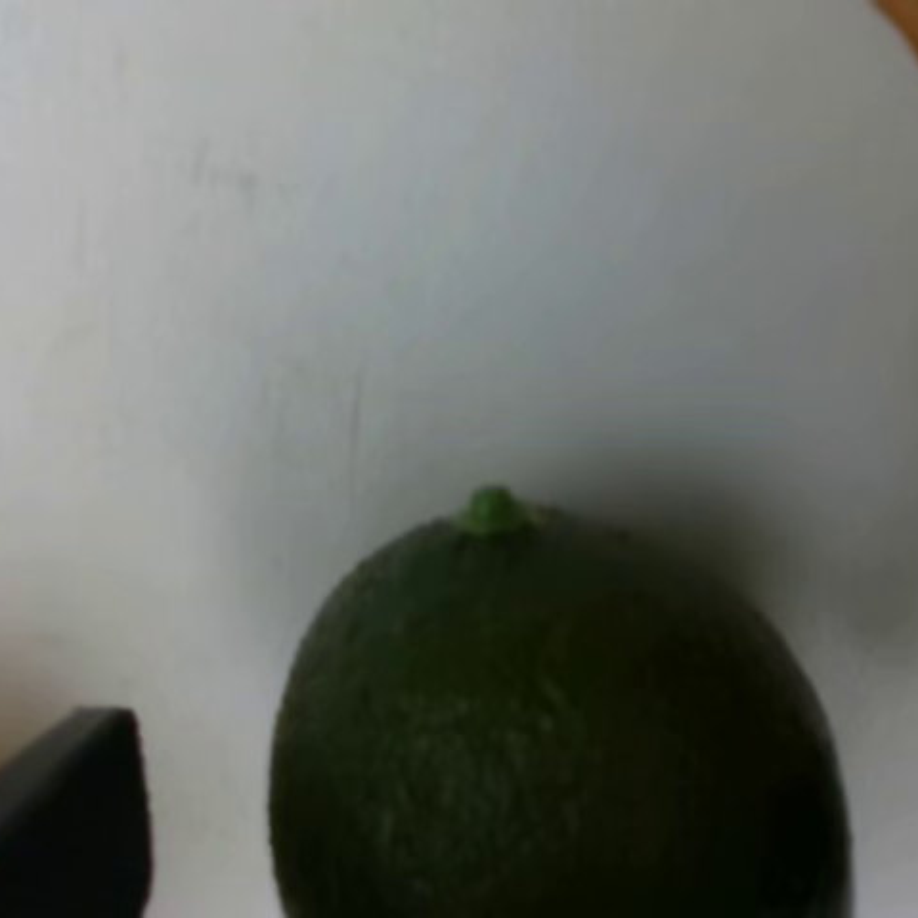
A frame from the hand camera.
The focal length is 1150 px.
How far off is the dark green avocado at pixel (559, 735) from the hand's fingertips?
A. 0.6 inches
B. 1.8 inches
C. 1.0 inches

C

